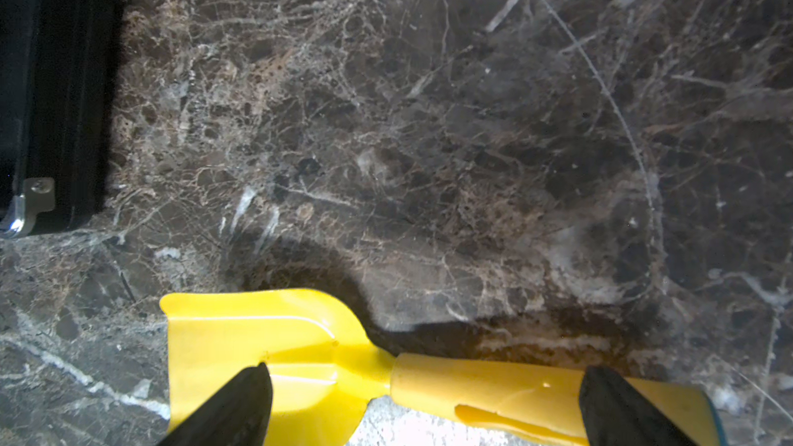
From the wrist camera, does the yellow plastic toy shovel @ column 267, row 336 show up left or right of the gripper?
left
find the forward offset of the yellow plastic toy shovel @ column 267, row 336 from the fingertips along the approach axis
~40 mm
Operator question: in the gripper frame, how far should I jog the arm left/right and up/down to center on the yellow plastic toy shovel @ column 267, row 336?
67 mm to the left; 30 mm down
